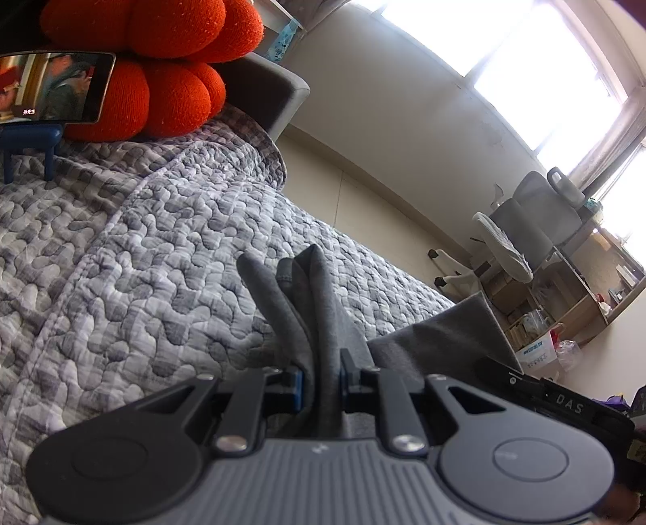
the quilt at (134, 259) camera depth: 20.1 cm
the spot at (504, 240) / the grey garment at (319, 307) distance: 168.5 cm
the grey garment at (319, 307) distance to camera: 13.7 cm
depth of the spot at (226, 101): 49.1 cm
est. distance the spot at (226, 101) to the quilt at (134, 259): 44.6 cm
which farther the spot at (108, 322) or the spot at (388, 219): the spot at (388, 219)
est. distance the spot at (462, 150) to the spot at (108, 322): 228.1 cm
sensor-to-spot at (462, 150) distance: 185.2 cm
